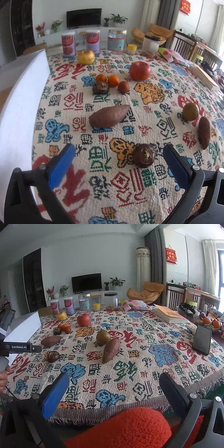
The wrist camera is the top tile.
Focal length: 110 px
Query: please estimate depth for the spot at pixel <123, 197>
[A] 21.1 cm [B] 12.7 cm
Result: B
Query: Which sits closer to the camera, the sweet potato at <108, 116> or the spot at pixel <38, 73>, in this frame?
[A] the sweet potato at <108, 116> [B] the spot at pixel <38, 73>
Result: A
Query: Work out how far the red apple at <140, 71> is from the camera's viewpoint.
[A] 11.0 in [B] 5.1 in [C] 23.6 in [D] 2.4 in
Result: A
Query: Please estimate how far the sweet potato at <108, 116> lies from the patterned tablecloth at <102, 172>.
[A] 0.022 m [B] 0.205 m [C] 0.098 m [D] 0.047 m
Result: C
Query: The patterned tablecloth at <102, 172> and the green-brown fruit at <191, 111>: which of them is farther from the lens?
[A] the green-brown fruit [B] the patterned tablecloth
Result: A
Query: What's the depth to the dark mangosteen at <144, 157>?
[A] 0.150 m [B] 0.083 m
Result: A
